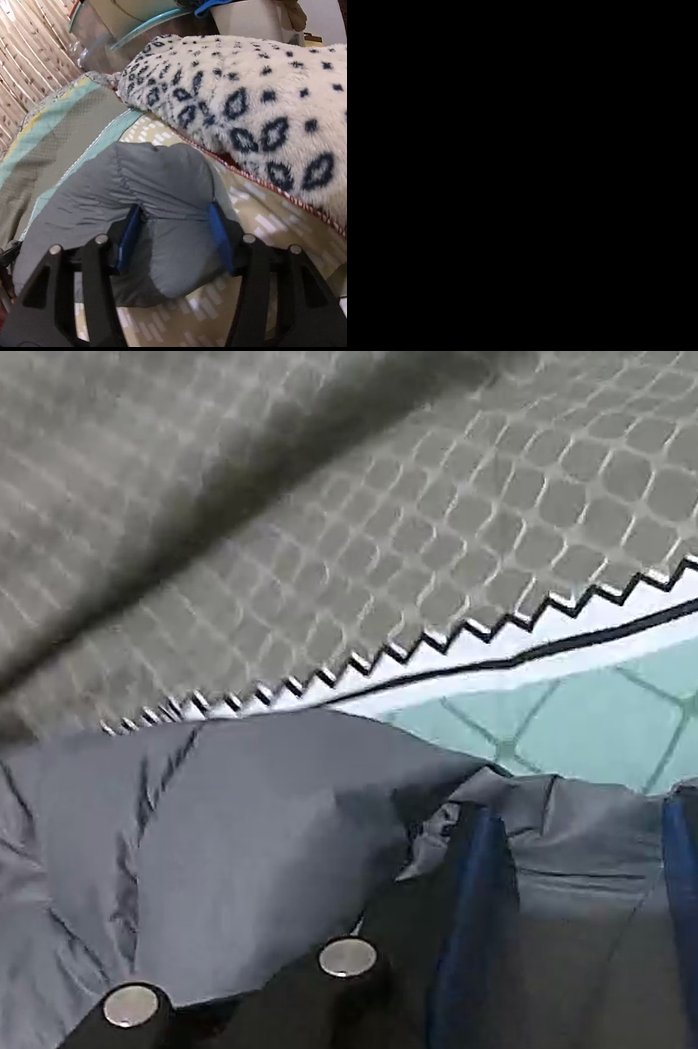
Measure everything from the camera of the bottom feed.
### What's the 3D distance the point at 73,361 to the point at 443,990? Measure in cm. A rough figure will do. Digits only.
23

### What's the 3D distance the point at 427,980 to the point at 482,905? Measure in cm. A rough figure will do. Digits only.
2

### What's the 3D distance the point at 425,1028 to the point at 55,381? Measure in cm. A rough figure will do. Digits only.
23

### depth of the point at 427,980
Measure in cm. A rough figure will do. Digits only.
8

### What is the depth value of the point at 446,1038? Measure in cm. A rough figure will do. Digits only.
7

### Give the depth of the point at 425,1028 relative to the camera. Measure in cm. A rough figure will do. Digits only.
7

